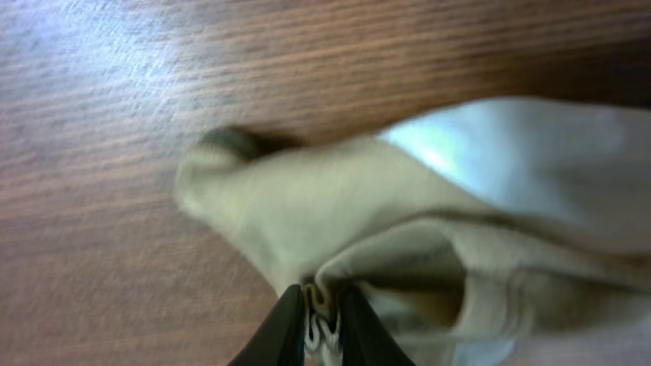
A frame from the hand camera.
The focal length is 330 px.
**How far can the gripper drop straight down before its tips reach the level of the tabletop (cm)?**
2.8 centimeters

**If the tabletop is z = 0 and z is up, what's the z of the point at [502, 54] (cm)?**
0.0 centimeters

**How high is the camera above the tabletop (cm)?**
10.4 centimeters

